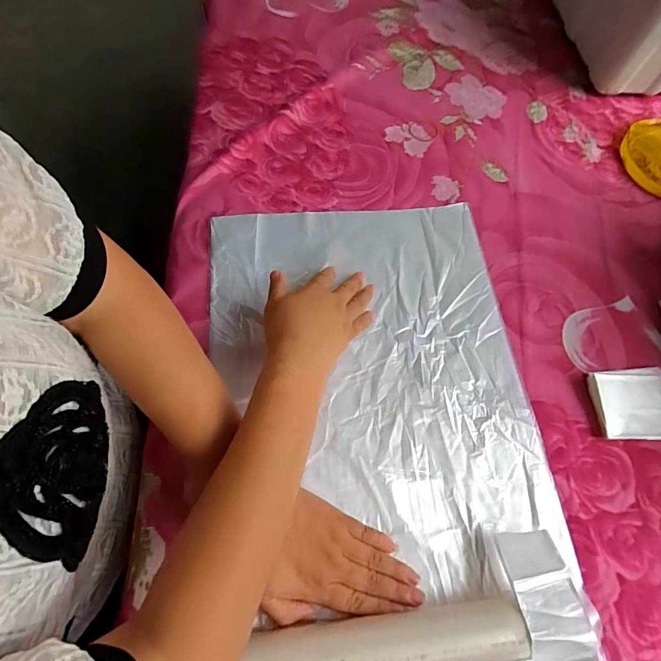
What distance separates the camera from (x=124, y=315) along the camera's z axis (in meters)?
0.294

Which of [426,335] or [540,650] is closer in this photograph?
[540,650]

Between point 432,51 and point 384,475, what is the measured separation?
597 millimetres

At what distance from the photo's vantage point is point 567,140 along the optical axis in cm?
57.8

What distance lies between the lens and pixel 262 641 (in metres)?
0.322

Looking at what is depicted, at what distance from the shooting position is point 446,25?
0.636 m

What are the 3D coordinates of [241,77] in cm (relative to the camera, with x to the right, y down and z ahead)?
(-12.7, -36.2, 59.6)

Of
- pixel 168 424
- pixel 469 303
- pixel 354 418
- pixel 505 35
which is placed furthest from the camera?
pixel 505 35

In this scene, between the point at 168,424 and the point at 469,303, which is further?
the point at 469,303

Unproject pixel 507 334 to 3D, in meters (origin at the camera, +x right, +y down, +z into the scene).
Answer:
(0.189, 0.004, 0.464)

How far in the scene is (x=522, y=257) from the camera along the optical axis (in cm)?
50.5

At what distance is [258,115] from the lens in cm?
56.2

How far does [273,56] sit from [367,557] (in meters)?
0.657

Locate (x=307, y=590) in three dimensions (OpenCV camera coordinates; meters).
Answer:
(-0.018, 0.200, 0.341)

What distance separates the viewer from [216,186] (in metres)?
0.509

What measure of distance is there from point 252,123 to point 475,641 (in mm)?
586

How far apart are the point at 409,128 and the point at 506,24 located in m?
0.268

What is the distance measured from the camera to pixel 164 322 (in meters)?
0.317

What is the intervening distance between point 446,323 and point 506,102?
1.178 ft

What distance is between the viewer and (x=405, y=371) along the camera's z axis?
438 millimetres

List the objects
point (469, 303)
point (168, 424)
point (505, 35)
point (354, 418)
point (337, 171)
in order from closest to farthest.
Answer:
point (168, 424)
point (354, 418)
point (469, 303)
point (337, 171)
point (505, 35)

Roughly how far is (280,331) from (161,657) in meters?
0.211

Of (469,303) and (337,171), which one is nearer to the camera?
(469,303)
